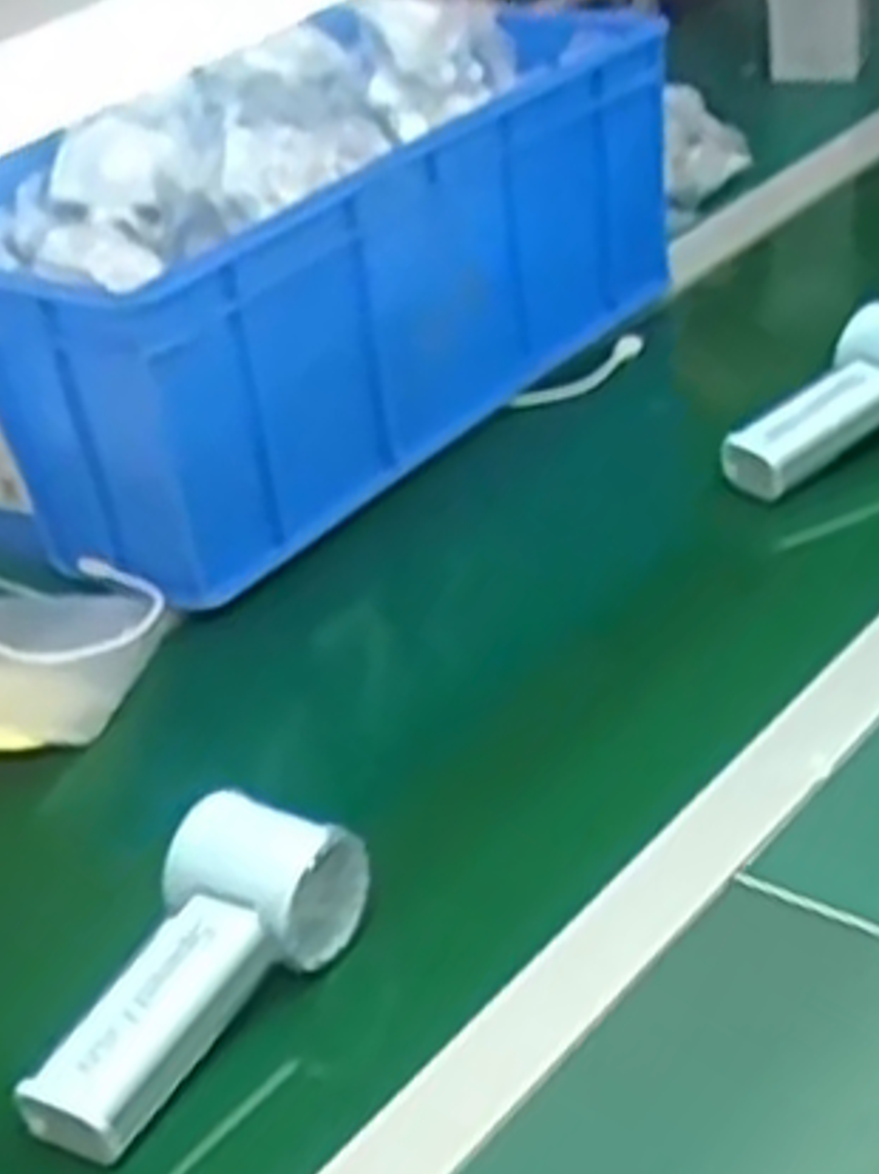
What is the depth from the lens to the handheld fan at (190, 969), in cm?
65.6
